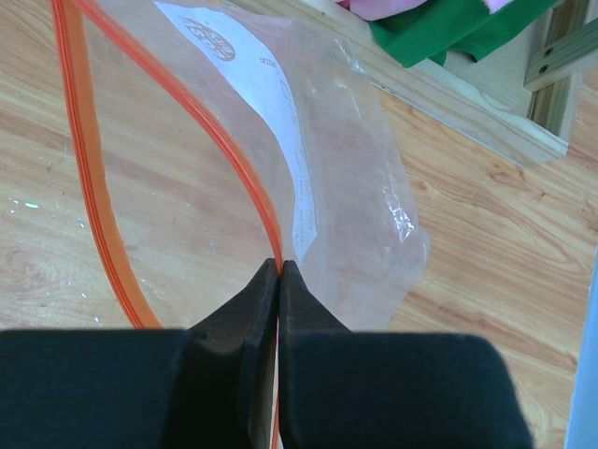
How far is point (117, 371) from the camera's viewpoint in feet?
0.10

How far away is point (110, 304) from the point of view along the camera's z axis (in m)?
0.28

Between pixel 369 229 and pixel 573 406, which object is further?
pixel 573 406

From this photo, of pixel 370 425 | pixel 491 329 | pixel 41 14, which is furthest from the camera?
pixel 491 329

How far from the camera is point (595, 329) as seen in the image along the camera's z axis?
44.0cm

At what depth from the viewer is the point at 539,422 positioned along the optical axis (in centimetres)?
39.7

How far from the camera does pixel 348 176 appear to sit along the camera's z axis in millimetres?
363

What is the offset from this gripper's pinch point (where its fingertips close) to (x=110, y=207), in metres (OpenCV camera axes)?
(-0.144, -0.032, 0.145)

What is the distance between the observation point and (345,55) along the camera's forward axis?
0.35 meters

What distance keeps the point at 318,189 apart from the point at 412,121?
0.13 m

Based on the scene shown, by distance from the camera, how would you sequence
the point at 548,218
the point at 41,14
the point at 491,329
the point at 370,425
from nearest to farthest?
the point at 370,425 < the point at 41,14 < the point at 491,329 < the point at 548,218

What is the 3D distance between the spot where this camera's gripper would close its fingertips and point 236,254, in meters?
0.18

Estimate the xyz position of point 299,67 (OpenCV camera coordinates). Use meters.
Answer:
(0.003, -0.154, 0.363)

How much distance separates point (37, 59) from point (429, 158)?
0.37 m

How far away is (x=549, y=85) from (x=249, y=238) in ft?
1.27

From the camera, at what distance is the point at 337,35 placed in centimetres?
32.8

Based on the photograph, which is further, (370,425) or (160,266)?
(160,266)

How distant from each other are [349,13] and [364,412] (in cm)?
35.0

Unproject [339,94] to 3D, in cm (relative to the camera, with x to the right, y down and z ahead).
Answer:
(4.4, -12.9, 36.7)

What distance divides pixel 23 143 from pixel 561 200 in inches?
22.10

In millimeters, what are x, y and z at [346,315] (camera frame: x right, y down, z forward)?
(47, 89, 345)

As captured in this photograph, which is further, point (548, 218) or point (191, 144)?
point (548, 218)

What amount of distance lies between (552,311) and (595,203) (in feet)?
0.52

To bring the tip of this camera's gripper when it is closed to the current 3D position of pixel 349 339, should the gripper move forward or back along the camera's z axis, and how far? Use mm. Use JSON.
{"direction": "back", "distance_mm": 116}

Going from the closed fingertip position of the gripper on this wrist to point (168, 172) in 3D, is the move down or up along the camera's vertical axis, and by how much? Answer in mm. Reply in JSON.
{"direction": "up", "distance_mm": 62}

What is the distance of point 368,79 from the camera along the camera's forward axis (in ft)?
1.22

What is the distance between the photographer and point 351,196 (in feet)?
1.19
